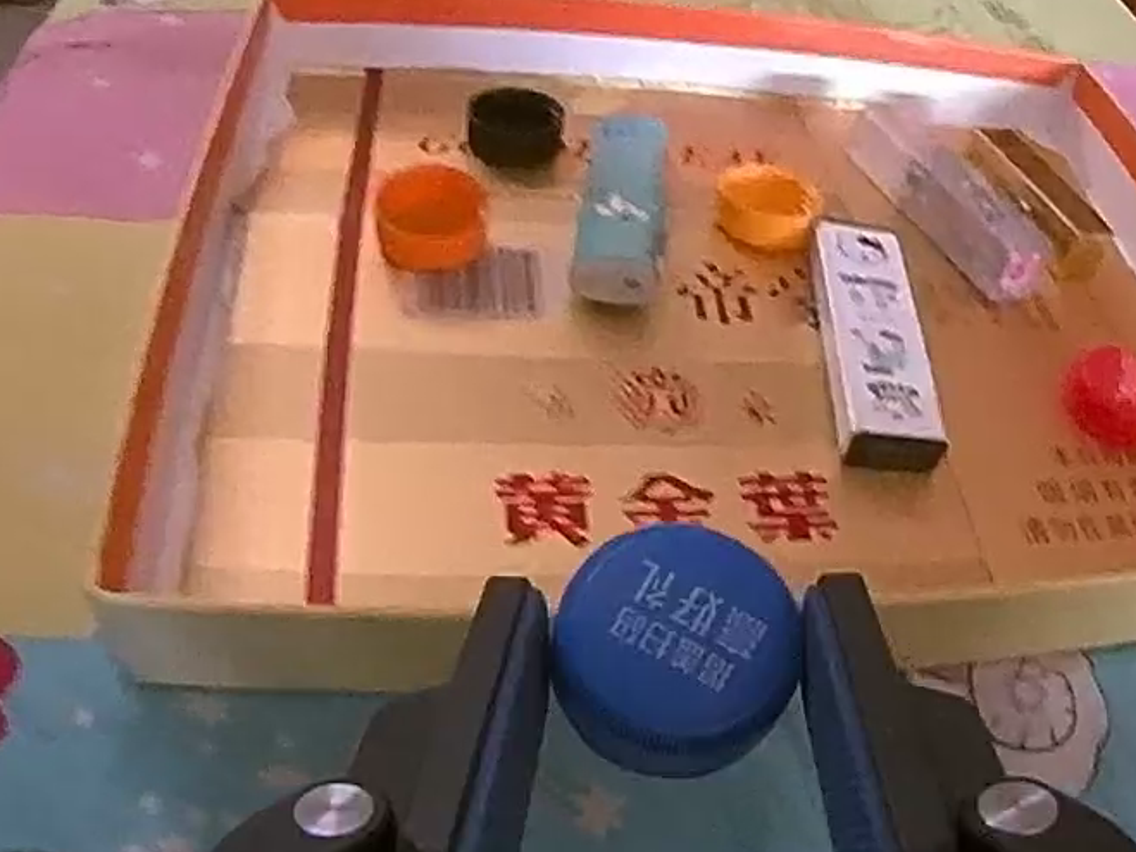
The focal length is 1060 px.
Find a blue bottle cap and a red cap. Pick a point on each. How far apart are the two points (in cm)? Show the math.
Blue bottle cap: pixel (674, 656), depth ≈ 11.3 cm
Red cap: pixel (1114, 397), depth ≈ 27.1 cm
Offset across the image ≈ 12.0 cm
Depth offset = 27.1 − 11.3 = 15.8 cm
Straight-line distance = √(offset across the image² + depth offset²) = √(12.0² + 15.8²) = 19.8 cm
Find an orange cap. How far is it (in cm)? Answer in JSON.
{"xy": [433, 219], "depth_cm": 27.2}
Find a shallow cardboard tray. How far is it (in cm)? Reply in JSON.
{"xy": [278, 639], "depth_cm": 16.8}
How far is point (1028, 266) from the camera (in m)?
0.302
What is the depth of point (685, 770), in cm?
11.4
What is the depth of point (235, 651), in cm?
16.9
